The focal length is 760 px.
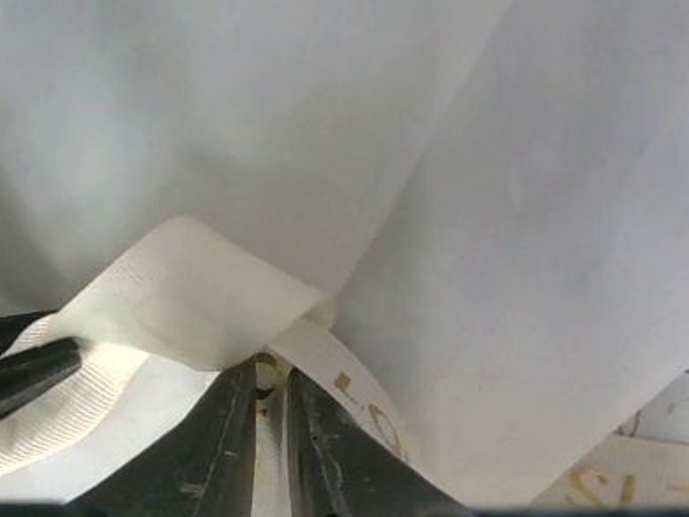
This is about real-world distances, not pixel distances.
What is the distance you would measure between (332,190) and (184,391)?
0.171 feet

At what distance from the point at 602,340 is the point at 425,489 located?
0.192ft

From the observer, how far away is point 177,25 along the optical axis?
13.3 cm

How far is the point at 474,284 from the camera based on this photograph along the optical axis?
0.14 metres

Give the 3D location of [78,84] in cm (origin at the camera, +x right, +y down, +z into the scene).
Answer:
(-5.0, -3.2, 13.9)

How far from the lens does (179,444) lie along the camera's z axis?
0.10 meters

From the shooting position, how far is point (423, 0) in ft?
0.41

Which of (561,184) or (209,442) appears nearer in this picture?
(209,442)

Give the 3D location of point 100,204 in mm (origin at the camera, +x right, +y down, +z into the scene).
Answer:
(-48, -11, 147)

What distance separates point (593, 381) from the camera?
13.5cm

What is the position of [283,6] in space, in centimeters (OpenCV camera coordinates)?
(-1.1, -4.2, 12.8)

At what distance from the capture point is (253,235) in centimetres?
14.3

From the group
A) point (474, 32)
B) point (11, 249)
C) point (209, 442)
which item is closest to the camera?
point (209, 442)

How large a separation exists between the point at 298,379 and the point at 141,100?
59 mm

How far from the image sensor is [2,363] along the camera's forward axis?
0.13 metres

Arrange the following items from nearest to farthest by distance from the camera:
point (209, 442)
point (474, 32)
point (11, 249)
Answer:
point (209, 442) < point (474, 32) < point (11, 249)

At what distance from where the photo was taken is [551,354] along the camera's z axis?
136 mm

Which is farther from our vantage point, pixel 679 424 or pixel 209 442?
pixel 679 424

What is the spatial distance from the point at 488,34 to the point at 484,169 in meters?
0.02

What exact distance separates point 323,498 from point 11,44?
10.4cm

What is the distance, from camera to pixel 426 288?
13.8 centimetres

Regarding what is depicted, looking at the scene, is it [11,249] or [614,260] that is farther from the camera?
[11,249]

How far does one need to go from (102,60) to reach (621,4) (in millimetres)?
88
